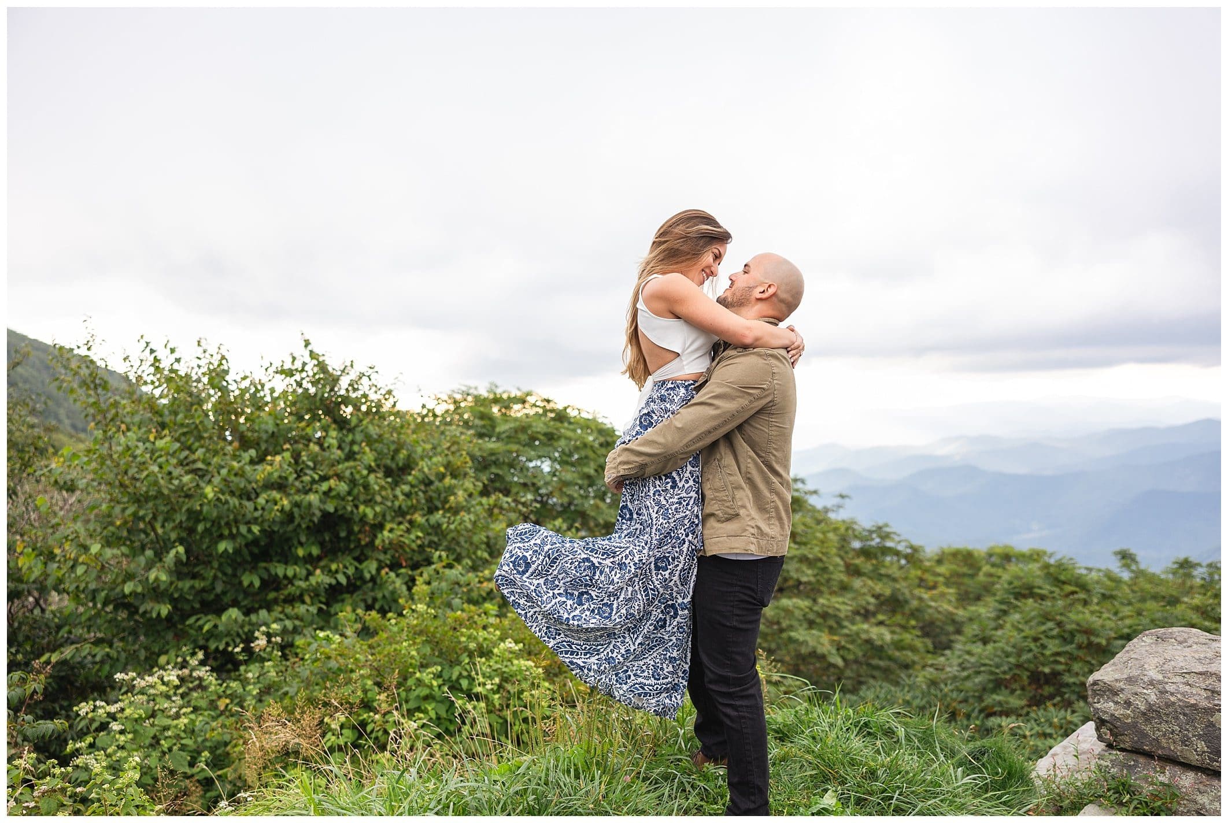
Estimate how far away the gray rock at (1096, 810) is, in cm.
332.8
